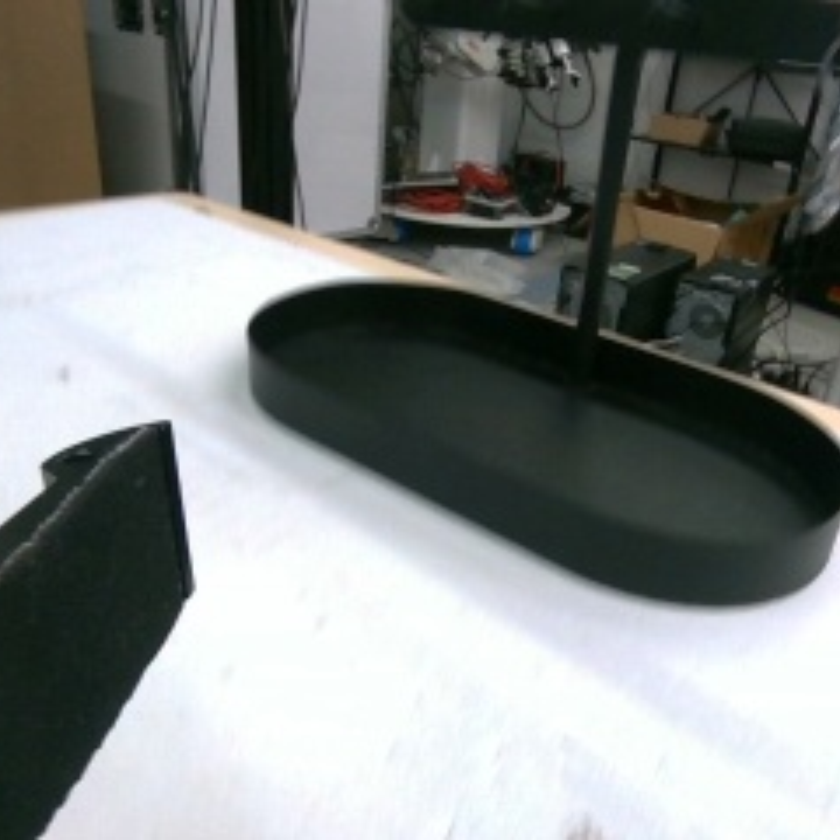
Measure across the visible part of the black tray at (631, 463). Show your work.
Physical size ≈ 28.3 cm
Edge pixels: (249, 336), (835, 537)
Size in pixels = √((835 − 249)² + (537 − 336)²) = 620 px
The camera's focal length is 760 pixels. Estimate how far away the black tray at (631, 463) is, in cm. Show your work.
Depth = focal length × physical size ÷ size in pixels = 760 × 28.3 ÷ 620 = 34.7 cm
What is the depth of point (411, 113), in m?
3.127
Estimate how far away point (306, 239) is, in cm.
66.6
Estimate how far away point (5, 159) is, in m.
1.723
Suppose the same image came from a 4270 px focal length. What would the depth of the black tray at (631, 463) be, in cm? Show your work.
Depth = focal length × physical size ÷ size in pixels = 4270 × 28.3 ÷ 620 = 194.9 cm
